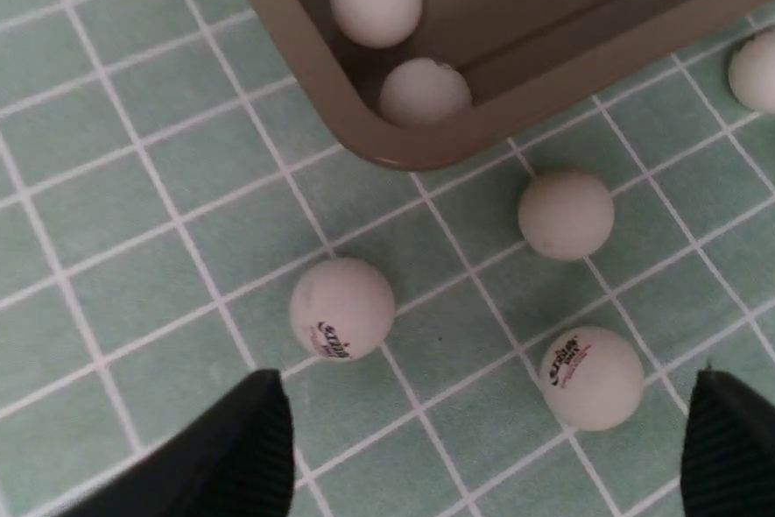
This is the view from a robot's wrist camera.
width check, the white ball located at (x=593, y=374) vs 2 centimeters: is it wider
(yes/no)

Yes

